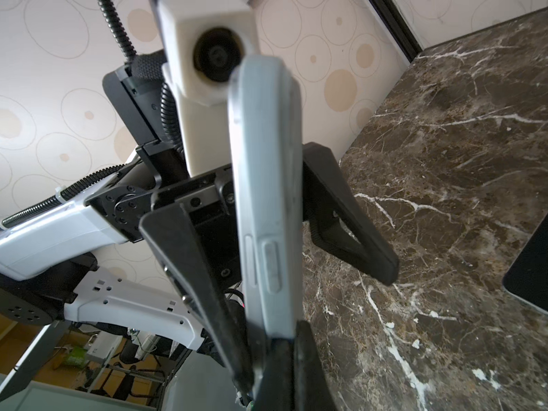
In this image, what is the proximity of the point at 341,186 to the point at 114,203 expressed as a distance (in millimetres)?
206

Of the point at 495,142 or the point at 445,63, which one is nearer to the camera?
the point at 495,142

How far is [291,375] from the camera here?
70 millimetres

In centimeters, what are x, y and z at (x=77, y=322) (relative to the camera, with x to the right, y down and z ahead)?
(-27.1, 15.3, 34.8)

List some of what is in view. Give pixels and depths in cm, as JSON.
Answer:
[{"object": "pale blue-grey phone case", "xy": [268, 178], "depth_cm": 6.1}]

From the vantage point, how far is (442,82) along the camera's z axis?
0.455 metres

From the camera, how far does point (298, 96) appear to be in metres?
0.064

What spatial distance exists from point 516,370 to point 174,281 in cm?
29.1

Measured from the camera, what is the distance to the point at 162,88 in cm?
16.4

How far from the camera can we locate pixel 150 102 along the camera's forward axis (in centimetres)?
17.2

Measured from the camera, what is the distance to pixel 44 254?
0.277 meters

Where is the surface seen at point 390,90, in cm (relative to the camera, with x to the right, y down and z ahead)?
(35.9, -33.1, 67.3)

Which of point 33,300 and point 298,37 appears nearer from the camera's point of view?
point 33,300

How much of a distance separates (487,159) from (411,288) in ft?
0.661

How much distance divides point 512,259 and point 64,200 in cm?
47.5

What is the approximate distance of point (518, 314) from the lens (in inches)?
7.96

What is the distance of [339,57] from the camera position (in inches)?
24.40

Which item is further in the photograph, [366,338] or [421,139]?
[421,139]
